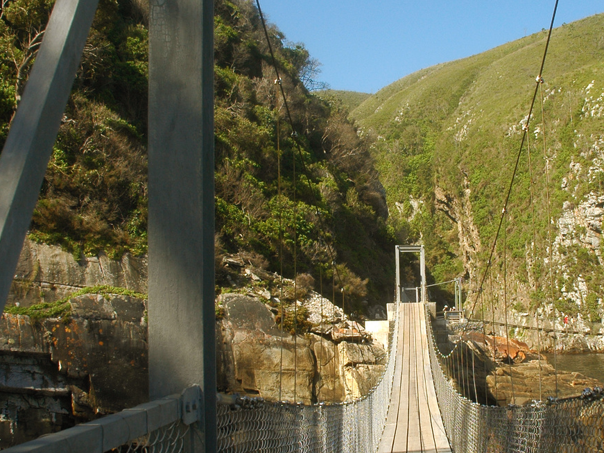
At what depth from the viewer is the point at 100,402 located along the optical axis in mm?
8315

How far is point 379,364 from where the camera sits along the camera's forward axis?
436 inches

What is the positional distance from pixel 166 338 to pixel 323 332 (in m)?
9.86

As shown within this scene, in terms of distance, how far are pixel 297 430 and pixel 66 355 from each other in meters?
6.55

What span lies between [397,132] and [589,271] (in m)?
30.8

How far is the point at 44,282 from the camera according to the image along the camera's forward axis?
30.3 ft

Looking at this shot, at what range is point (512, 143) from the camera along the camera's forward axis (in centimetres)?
3675

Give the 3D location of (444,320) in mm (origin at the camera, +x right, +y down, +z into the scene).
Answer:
(5170, 3416, 21193)

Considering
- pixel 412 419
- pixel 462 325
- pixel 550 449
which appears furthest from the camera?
pixel 462 325

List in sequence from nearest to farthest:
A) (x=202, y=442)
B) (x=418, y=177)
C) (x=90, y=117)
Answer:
(x=202, y=442) → (x=90, y=117) → (x=418, y=177)

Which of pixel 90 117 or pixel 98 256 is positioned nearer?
pixel 98 256

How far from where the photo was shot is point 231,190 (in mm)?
14484

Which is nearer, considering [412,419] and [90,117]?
[412,419]

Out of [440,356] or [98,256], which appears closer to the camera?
[98,256]

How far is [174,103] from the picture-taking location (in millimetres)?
1357

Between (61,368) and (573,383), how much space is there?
949 cm

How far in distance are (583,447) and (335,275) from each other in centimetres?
1455

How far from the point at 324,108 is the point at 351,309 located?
358 inches

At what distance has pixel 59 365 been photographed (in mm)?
8294

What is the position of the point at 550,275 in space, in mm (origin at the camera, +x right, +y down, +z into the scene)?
(11704, 2314, 27066)

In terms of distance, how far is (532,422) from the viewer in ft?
7.55

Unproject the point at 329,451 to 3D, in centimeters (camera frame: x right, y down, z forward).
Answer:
(15, 122, 322)

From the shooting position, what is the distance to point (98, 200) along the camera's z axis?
1113cm
